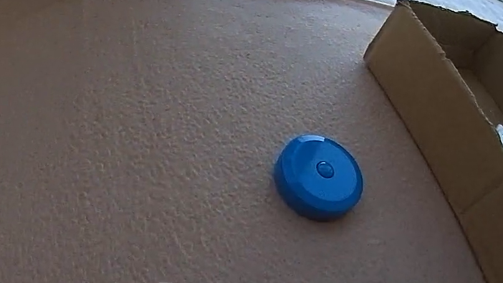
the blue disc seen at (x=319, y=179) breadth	4.8 cm
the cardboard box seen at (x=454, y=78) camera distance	21.6 cm
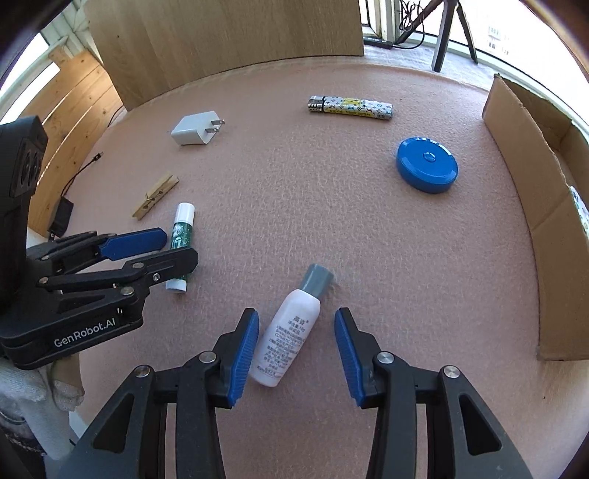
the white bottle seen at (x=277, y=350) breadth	2.0 cm
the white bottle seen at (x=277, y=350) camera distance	10.9 cm
